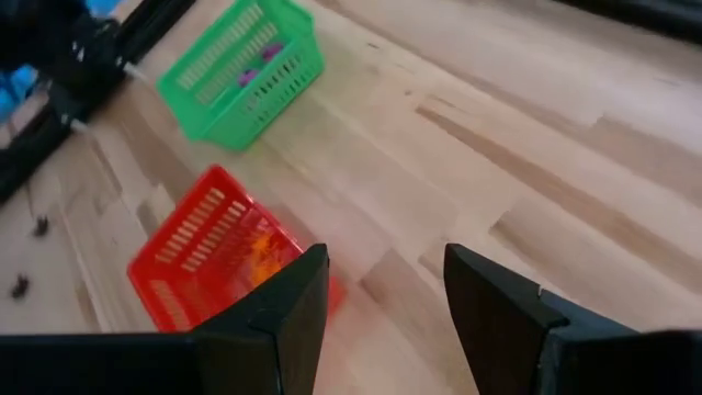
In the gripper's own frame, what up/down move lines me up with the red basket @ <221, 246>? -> 0.098 metres down
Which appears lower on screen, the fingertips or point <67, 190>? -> the fingertips
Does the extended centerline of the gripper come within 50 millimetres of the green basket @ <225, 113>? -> no
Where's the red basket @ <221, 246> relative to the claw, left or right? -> left
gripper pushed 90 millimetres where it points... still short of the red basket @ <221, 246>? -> yes
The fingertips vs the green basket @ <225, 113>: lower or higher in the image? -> lower
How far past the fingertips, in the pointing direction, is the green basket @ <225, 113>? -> ~0.224 metres
